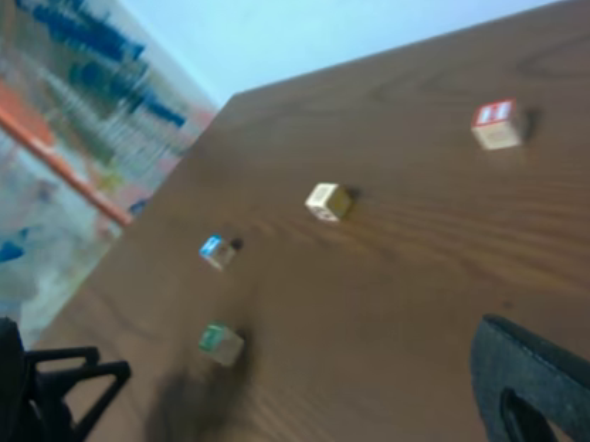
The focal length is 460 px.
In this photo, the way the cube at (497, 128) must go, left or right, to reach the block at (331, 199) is left.
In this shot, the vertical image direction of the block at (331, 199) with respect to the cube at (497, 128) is down.
